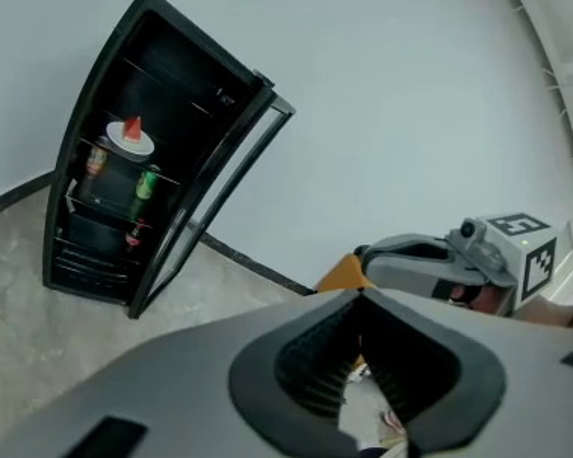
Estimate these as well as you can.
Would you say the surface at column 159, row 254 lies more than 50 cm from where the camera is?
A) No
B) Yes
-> B
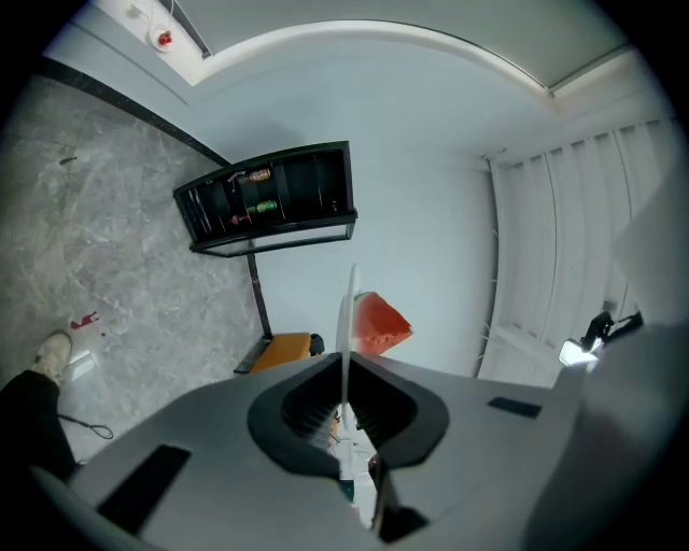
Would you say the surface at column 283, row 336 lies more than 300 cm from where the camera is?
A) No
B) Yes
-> A
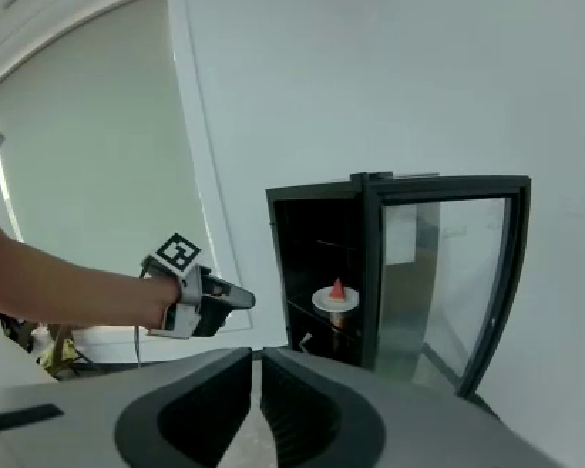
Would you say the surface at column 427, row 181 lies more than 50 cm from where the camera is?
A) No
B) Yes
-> A
